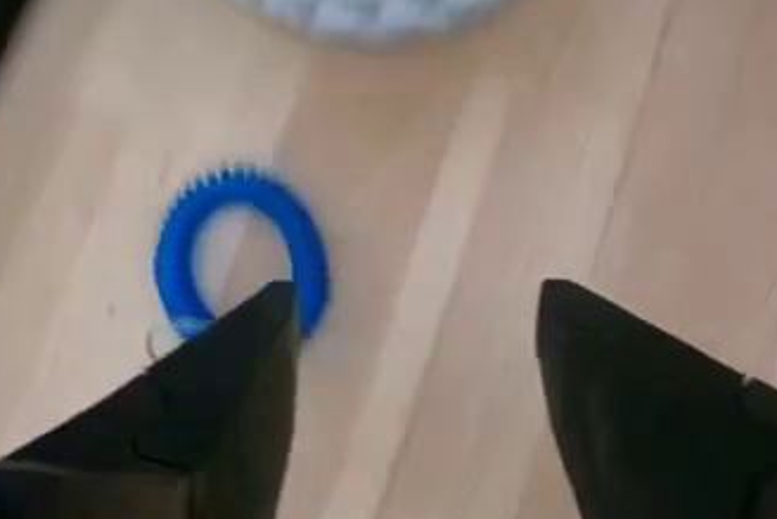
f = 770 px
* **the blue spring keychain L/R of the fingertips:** left
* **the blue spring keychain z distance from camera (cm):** 22.3
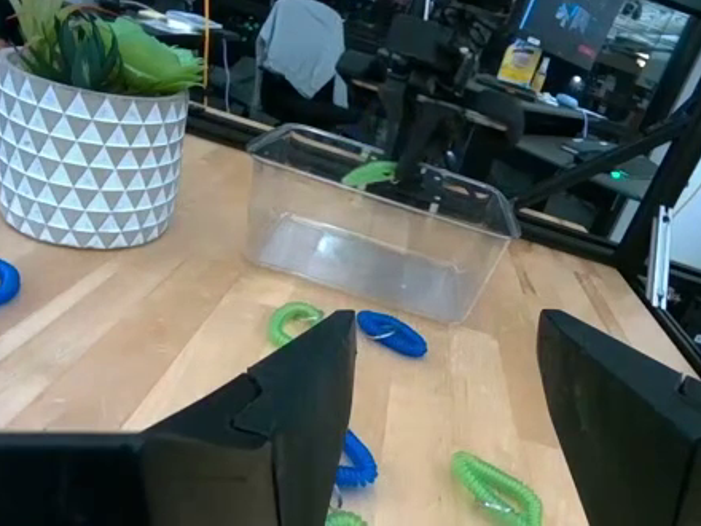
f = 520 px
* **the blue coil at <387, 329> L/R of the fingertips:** left
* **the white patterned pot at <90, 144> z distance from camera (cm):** 36.6
